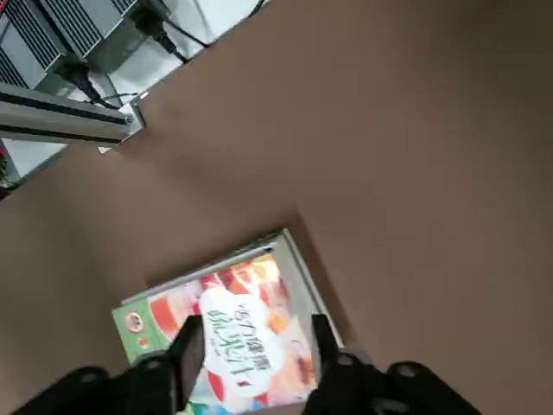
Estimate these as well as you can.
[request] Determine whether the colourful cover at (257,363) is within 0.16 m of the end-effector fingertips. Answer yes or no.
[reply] no
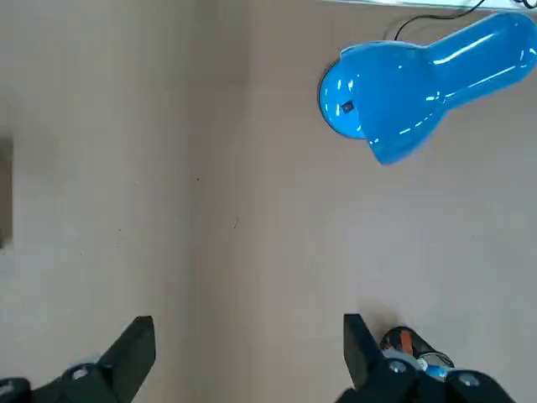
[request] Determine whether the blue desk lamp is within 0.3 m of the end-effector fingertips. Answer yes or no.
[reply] yes
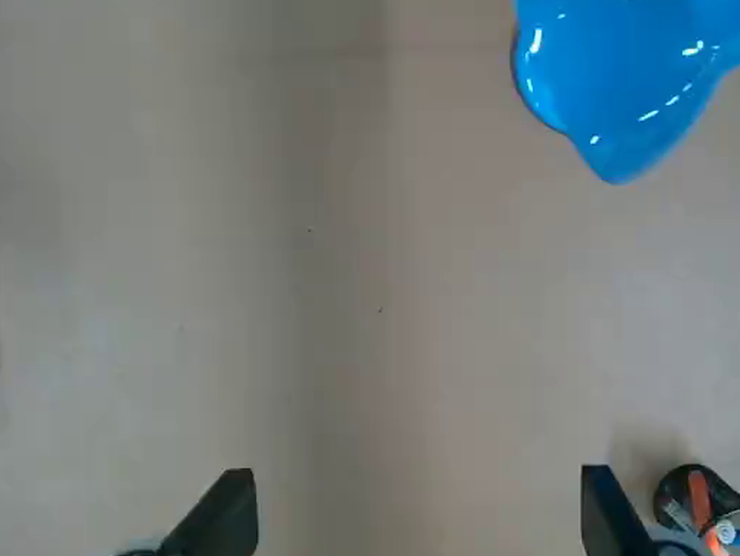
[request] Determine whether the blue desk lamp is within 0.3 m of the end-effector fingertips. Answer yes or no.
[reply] yes
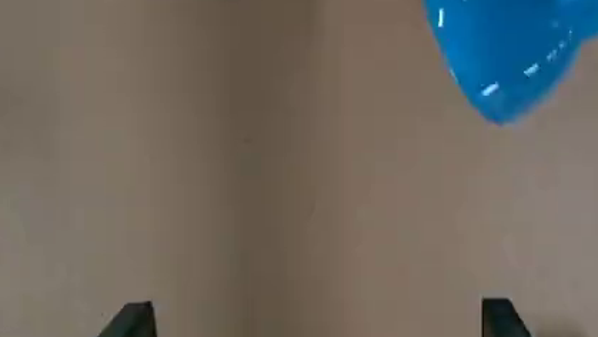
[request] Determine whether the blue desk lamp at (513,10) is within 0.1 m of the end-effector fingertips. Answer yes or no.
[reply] no
